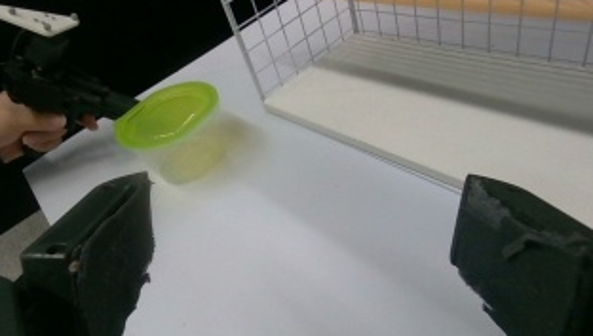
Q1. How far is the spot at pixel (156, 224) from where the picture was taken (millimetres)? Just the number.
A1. 364

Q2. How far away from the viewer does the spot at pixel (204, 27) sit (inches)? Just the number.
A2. 49.3

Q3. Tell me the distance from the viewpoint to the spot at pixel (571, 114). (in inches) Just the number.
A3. 12.3

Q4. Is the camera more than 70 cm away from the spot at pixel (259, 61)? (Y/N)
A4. N.

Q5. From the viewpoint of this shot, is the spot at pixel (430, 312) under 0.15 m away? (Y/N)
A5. N.

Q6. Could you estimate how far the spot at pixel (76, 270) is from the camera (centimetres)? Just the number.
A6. 6.0

